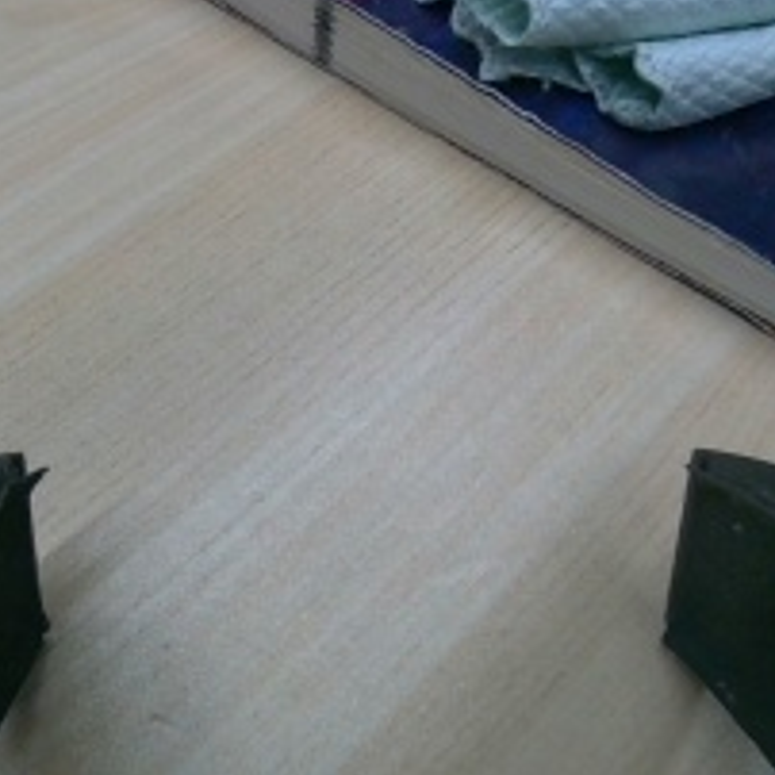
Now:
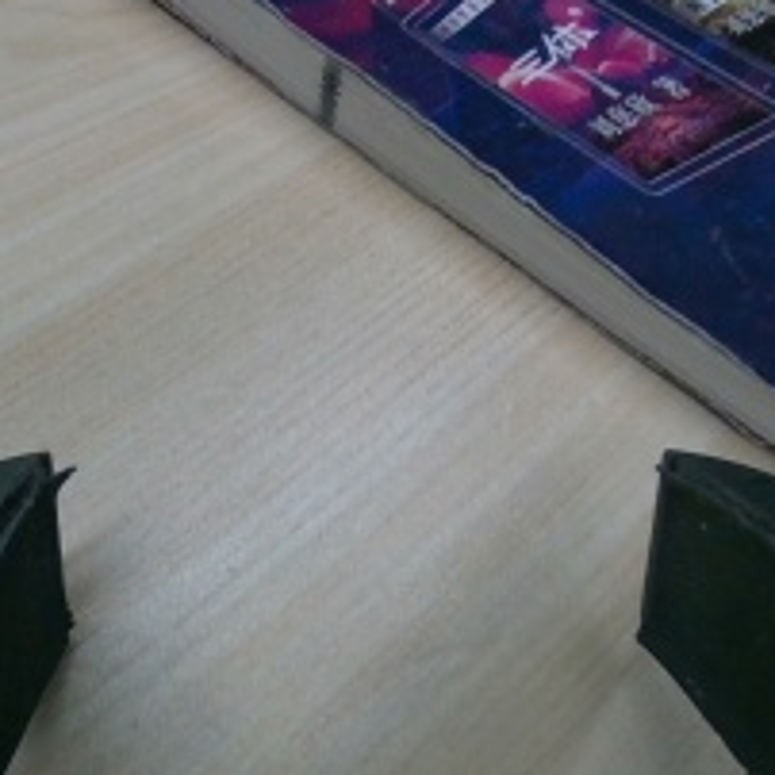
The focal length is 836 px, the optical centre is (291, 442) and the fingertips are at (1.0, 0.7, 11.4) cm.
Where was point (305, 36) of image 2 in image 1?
out of view
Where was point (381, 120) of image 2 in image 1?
[377, 52]
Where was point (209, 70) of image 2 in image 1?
[204, 23]
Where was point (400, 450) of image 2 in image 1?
[415, 370]
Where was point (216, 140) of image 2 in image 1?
[215, 88]
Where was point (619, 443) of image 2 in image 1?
[638, 348]
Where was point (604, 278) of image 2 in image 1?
[613, 187]
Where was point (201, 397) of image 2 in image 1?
[214, 333]
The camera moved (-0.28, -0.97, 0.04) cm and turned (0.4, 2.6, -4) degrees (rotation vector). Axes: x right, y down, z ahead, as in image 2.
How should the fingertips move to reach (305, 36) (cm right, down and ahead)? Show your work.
In image 1: out of view, so can't triangulate
Depth ≈ 14.5 cm
Right of the camera = (x - centre x) * depth / focal length = (305 - 291) * 14.5 / 836 = 0.2 cm
Down from the camera = (y - centre y) * depth / focal length = (36 - 442) * 14.5 / 836 = -7.0 cm
Offset = (right, down, depth) - fingertips = (0.2, -7.0, 14.5) - (1.0, 0.7, 11.4) = (-0.8, -7.7, 3.1) cm
Between the fingers? no
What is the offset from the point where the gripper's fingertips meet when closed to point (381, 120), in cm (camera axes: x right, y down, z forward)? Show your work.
In image 1: (377, 52)
Lens distortion: small
Corrected for the turn = (377, 52) rotated by (-0.4, -2.6, 4) degrees = (365, 66)
Parallax in y = 66 - 120 = -54 px
Pixels from centre = 66 - 442 = -376 px
Depth = (focal length * move down - pixels from centre * move ahead) / parallax = (836 * (-0.97) - (-376) * 0.04) / (-54) = (-810.92 - (-15.04)) / (-54) = -795.88 / (-54) = 14.7 cm
Right of the camera = (x - centre x) * depth / focal length = (381 - 291) * 14.7 / 836 = 1.6 cm
Down from the camera = (y - centre y) * depth / focal length = (120 - 442) * 14.7 / 836 = -5.7 cm
Offset = (right, down, depth) - fingertips = (1.6, -5.7, 14.7) - (1.0, 0.7, 11.4) = (0.6, -6.4, 3.3) cm
Between the fingers? no
